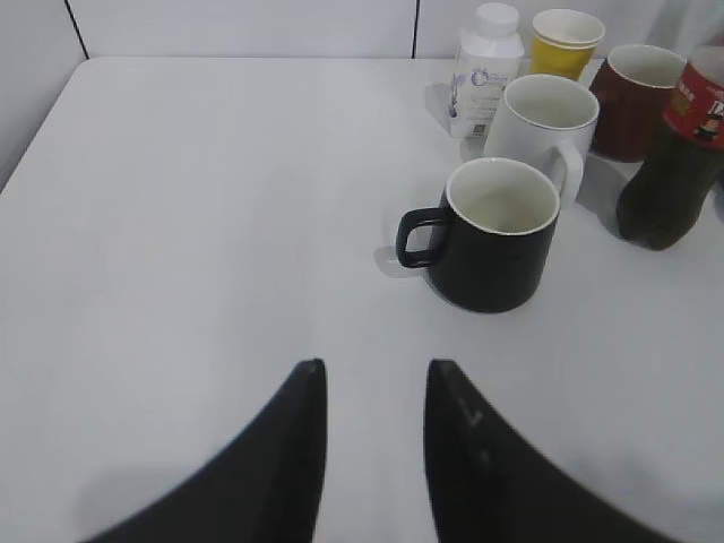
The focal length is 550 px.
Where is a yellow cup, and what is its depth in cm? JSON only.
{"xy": [557, 59], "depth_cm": 56.4}
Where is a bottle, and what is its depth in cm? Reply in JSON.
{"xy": [491, 50], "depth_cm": 50.6}
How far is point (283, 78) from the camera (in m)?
0.640
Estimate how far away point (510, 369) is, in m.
0.394
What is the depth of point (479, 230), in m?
0.369
